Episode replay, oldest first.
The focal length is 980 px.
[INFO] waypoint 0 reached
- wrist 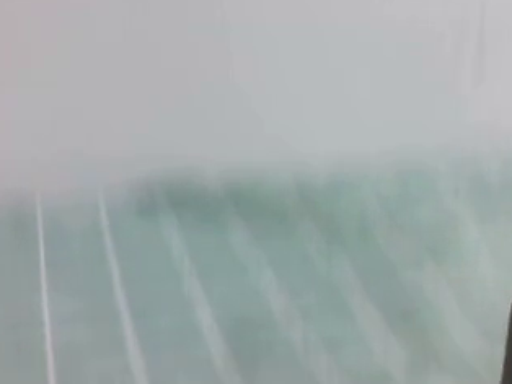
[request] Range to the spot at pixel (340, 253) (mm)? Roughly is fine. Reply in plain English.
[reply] Roughly 714 mm.
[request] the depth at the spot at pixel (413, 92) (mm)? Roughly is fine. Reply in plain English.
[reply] It's about 807 mm away.
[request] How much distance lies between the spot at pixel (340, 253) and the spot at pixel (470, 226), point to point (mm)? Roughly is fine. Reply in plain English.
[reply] About 108 mm.
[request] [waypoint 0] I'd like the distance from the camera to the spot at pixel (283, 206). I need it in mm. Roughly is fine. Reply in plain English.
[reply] Close to 799 mm.
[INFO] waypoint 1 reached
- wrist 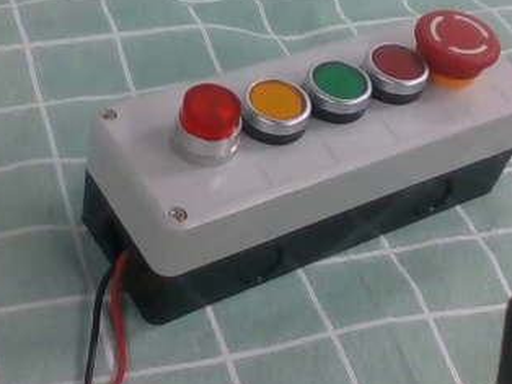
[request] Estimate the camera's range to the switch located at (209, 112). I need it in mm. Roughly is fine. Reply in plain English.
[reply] The camera is 382 mm from the switch located at (209, 112).
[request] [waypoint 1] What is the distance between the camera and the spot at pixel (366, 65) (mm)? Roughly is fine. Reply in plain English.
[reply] The depth is 434 mm.
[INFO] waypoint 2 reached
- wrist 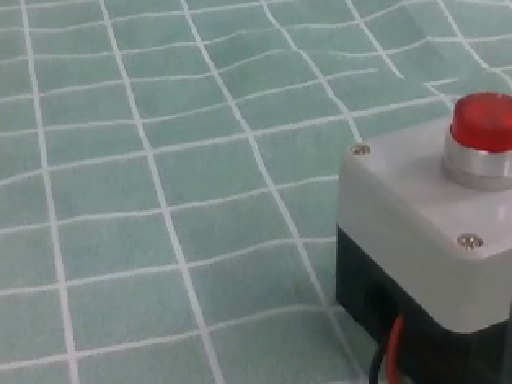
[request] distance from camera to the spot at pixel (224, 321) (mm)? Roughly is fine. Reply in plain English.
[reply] The camera is 362 mm from the spot at pixel (224, 321).
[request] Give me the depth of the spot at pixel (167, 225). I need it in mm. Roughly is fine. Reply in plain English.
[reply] 411 mm from the camera.
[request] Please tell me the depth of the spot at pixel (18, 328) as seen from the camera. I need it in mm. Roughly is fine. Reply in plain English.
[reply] It's roughly 361 mm from the lens.
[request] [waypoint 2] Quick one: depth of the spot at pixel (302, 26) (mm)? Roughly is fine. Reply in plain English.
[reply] 562 mm.
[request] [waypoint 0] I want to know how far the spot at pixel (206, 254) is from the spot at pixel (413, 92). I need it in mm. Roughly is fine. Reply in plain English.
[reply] Roughly 224 mm.
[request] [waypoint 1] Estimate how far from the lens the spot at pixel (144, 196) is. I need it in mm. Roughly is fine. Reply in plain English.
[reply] Depth: 376 mm.
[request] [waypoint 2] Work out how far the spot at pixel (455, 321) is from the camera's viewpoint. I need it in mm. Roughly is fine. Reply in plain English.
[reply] 305 mm from the camera.
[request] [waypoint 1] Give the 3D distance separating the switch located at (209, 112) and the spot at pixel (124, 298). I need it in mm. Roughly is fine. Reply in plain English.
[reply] About 93 mm, straight-line.
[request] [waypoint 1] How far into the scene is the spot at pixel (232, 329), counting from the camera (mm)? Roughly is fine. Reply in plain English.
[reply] Depth: 420 mm.
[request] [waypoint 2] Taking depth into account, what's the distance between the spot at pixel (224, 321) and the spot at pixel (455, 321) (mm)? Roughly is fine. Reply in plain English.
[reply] Estimated: 92 mm.
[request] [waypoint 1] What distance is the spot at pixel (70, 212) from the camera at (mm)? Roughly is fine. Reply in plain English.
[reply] Roughly 444 mm.
